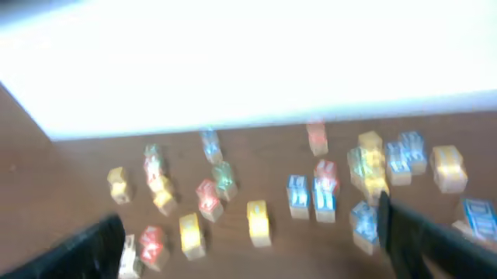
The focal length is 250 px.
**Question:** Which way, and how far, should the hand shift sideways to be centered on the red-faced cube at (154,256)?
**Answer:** 14.4 cm left

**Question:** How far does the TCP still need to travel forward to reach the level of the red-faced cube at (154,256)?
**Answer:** 20.5 cm

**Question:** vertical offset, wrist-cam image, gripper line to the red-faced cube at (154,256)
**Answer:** 25.7 cm down

